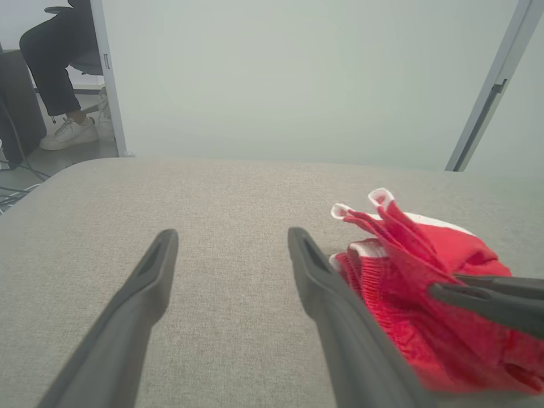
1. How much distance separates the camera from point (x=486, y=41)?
Depth: 737 millimetres.
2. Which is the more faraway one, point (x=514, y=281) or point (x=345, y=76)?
Point (x=345, y=76) is farther.
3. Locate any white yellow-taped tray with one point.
I can't tell, because I don't see any white yellow-taped tray.
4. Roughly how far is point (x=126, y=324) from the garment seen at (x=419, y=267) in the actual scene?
It comes to 183 millimetres.
